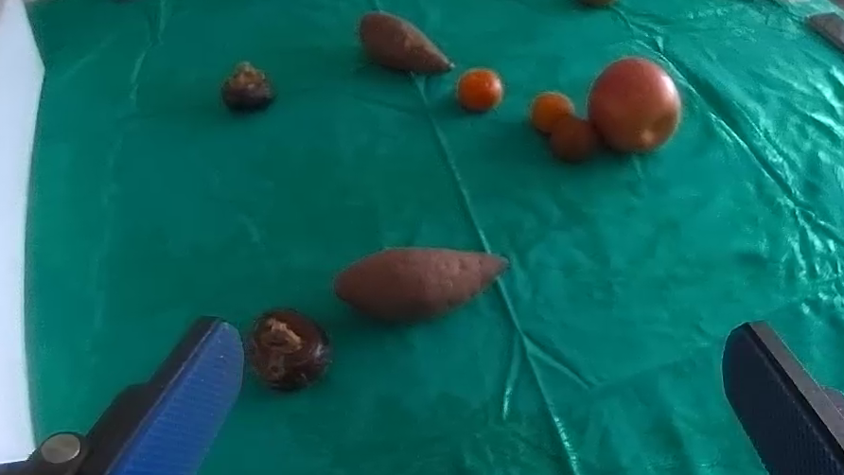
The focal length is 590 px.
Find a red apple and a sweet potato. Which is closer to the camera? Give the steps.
Red apple: at (636, 100), depth ≈ 37.8 cm
Sweet potato: at (394, 284), depth ≈ 28.1 cm
Comparison: 28.1 < 37.8
Closer to the camera: sweet potato
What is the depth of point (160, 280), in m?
0.300
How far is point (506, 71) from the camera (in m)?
0.485
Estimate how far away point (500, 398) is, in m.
0.270
